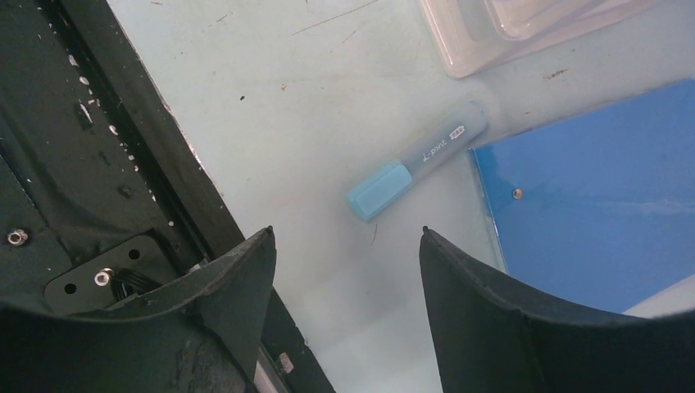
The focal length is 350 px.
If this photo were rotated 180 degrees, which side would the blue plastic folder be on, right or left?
left
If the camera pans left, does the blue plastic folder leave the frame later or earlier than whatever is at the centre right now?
earlier
